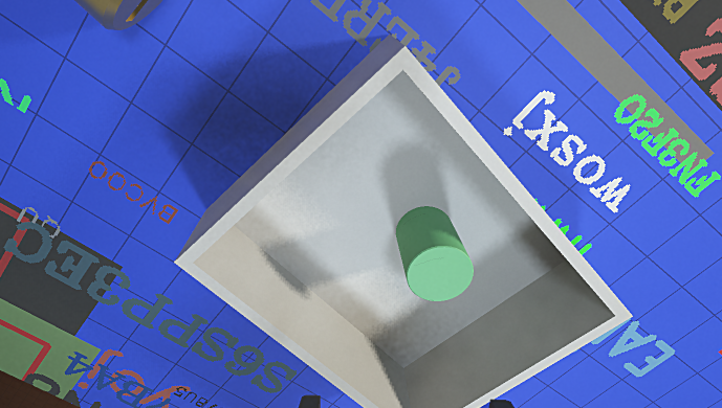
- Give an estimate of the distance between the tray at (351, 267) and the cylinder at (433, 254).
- About 52 mm, straight-line.
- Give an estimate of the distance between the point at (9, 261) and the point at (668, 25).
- About 296 mm, straight-line.
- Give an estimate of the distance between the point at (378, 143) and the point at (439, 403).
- About 120 mm, straight-line.
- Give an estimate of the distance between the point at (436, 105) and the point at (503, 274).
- About 108 mm, straight-line.
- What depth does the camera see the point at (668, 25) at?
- That's 167 mm.
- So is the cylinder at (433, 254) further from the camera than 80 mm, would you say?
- yes
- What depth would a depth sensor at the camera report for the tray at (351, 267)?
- Somewhere near 204 mm.
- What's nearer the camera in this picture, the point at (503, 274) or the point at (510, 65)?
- Going with the point at (510, 65).
